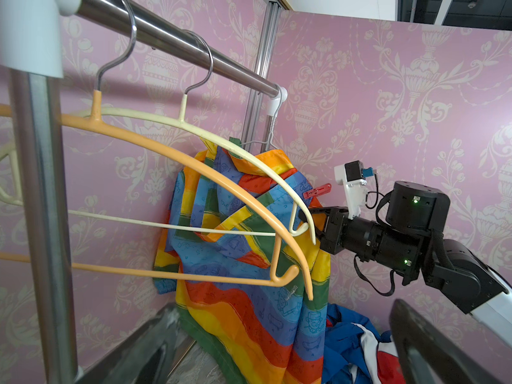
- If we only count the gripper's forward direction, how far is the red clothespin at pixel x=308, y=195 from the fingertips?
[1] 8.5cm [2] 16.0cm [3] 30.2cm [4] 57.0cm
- [3]
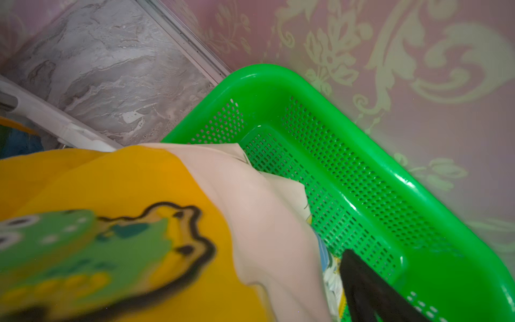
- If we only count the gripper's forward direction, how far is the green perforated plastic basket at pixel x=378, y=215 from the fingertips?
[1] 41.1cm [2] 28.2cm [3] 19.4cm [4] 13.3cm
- [4]
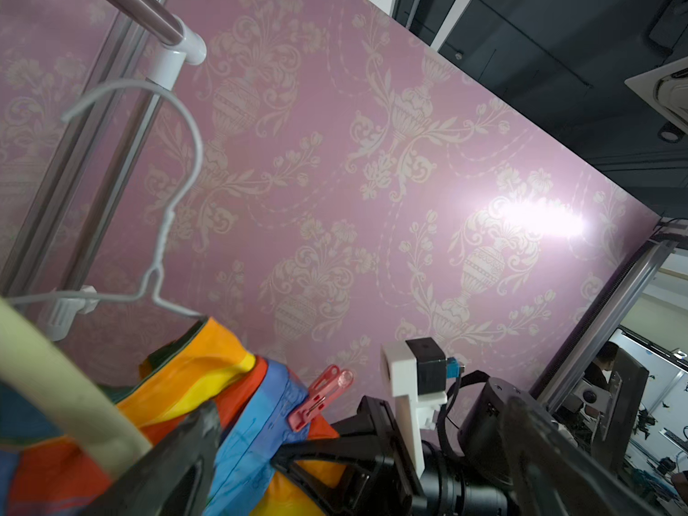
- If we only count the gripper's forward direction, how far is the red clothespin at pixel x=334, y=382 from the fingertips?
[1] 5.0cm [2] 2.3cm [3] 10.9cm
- [3]
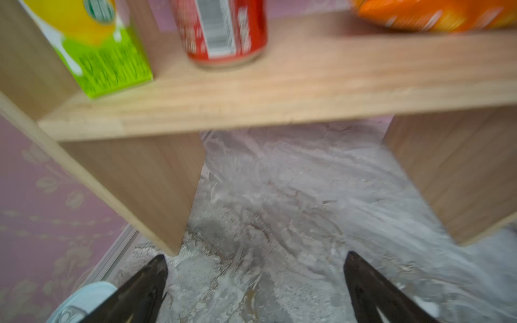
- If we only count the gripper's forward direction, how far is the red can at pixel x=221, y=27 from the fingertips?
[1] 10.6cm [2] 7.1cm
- [2]
